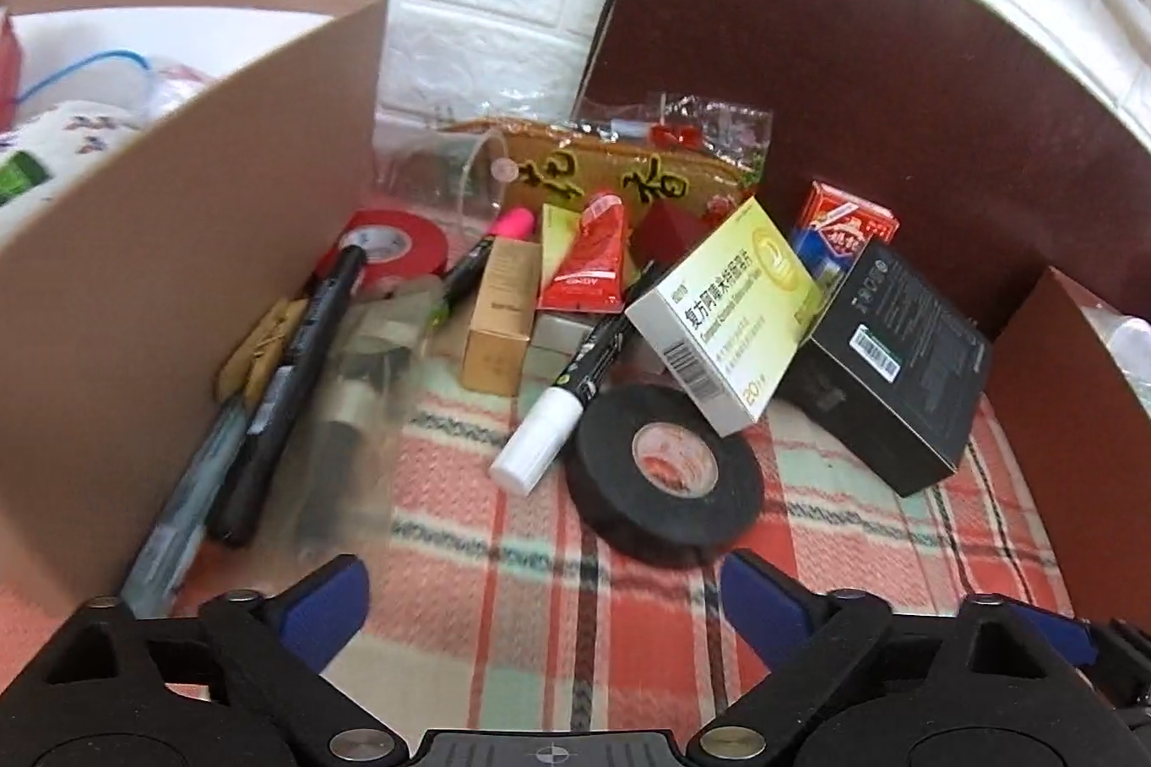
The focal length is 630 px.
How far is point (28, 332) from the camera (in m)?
0.090
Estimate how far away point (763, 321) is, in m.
0.265
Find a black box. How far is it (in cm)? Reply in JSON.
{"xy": [890, 367], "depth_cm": 26.9}
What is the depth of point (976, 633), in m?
0.075
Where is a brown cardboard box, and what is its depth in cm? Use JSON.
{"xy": [505, 307], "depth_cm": 25.6}
